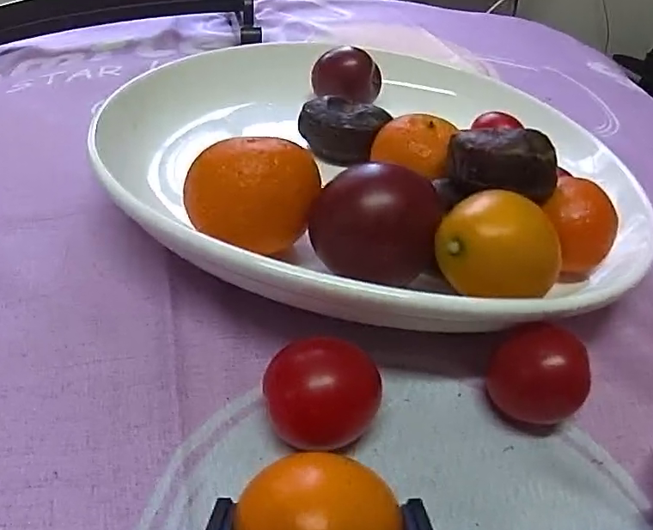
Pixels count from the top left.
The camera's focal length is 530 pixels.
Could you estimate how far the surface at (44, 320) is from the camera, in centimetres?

About 16.2 cm from the camera.

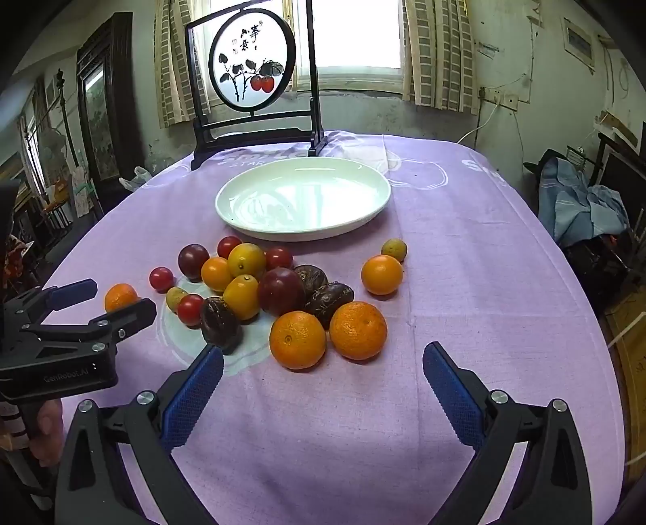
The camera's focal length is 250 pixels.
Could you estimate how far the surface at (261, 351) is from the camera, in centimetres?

About 19.4 cm from the camera.

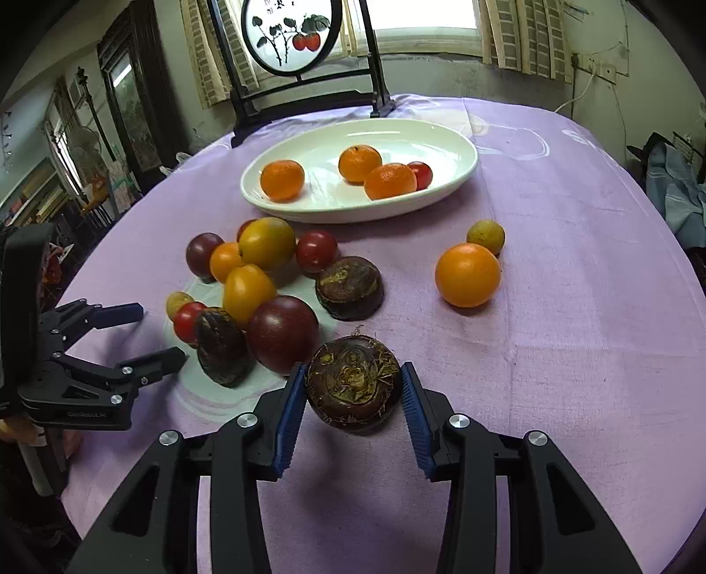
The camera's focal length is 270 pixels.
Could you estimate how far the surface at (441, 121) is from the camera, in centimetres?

About 36.0 cm from the camera.

